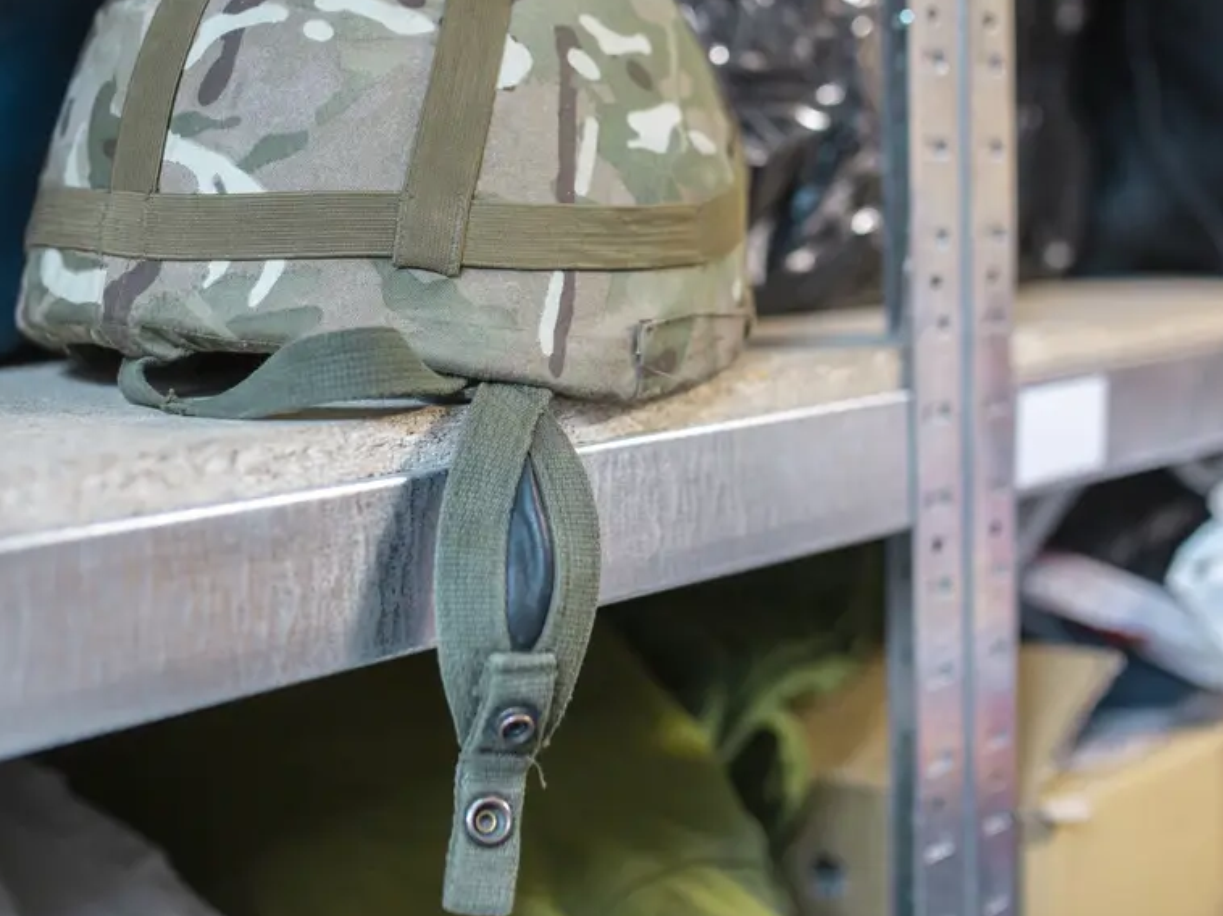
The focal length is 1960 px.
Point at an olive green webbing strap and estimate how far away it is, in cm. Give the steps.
Location: (376, 229)
Edge pixels: (31, 223), (741, 236)
Span in pixels = √((741 - 31)² + (236 - 223)²) = 710 px
Actual span ≈ 25.6 cm
Distance = focal length · actual span / span in pixels = 1960 · 25.6 / 710 = 70.7 cm
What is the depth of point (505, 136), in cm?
71.1
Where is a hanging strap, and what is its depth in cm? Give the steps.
Location: (476, 571)
Edge pixels: (375, 328), (513, 902)
Span in pixels = √((513 - 375)² + (902 - 328)²) = 590 px
Actual span ≈ 19.6 cm
Distance = focal length · actual span / span in pixels = 1960 · 19.6 / 590 = 65.1 cm
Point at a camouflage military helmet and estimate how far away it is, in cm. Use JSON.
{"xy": [407, 223], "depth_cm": 69.0}
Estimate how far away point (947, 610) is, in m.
0.943
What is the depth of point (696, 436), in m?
0.775
